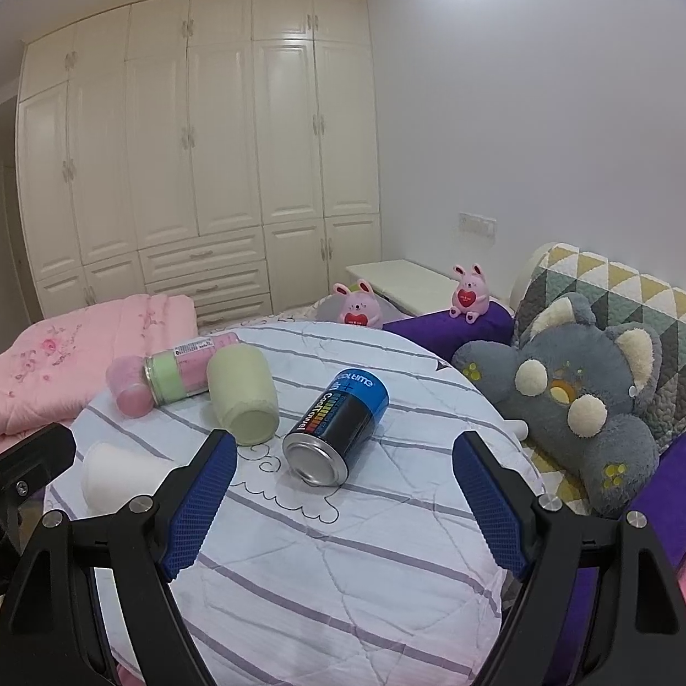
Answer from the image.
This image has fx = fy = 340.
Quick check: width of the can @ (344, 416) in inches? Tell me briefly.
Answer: Around 2.2 in, I'd say.
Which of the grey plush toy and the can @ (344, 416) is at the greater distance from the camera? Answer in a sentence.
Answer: I think the grey plush toy.
